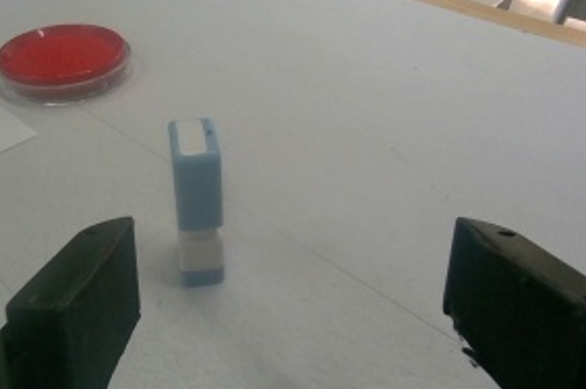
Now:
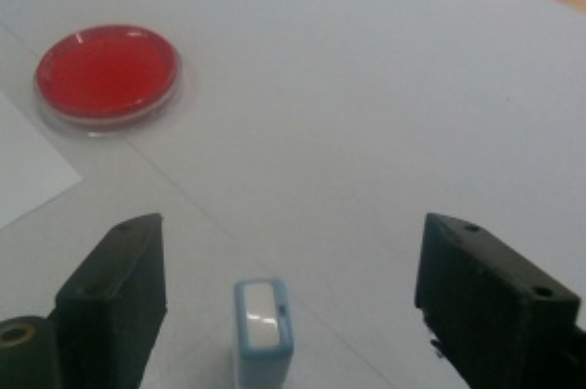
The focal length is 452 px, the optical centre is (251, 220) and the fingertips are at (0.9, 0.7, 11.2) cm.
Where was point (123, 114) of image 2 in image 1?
[76, 82]
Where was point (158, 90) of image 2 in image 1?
[110, 65]
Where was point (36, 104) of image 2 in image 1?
out of view
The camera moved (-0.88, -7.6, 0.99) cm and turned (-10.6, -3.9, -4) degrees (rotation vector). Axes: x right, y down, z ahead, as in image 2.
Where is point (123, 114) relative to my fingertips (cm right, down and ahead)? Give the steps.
In image 1: (76, 82)
Lens distortion: small
Corrected for the turn = (76, 82) rotated by (10.6, 3.9, 4) degrees = (112, -23)
Parallax in y = -23 - 114 = -137 px
Pixels from centre = -23 - 220 = -243 px
Depth = (focal length × move down - pixels from centre × move ahead) / parallax = (452 × (-7.6) - (-243) × 0.99) / (-137) = (-3435.2 - (-240.57)) / (-137) = -3194.63 / (-137) = 23.3 cm
Right of the camera = (x - centre x) × depth / focal length = (123 - 251) × 23.3 / 452 = -6.6 cm
Down from the camera = (y - centre y) × depth / focal length = (114 - 220) × 23.3 / 452 = -5.5 cm
From the fingertips = (right, down, depth) - fingertips = (-6.6, -5.5, 23.3) - (0.9, 0.7, 11.2) = (-7.5, -6.2, 12.1) cm
Between the fingers? no
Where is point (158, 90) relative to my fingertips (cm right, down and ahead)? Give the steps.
In image 1: (110, 65)
Lens distortion: small
Corrected for the turn = (110, 65) rotated by (10.6, 3.9, 4) degrees = (147, -41)
Parallax in y = -41 - 90 = -131 px
Pixels from centre = -41 - 220 = -261 px
Depth = (focal length × move down - pixels from centre × move ahead) / parallax = (452 × (-7.6) - (-261) × 0.99) / (-131) = (-3435.2 - (-258.39)) / (-131) = -3176.81 / (-131) = 24.3 cm
Right of the camera = (x - centre x) × depth / focal length = (158 - 251) × 24.3 / 452 = -5.0 cm
Down from the camera = (y - centre y) × depth / focal length = (90 - 220) × 24.3 / 452 = -7.0 cm
From the fingertips = (right, down, depth) - fingertips = (-5.0, -7.0, 24.3) - (0.9, 0.7, 11.2) = (-5.9, -7.7, 13.1) cm
Between the fingers? no
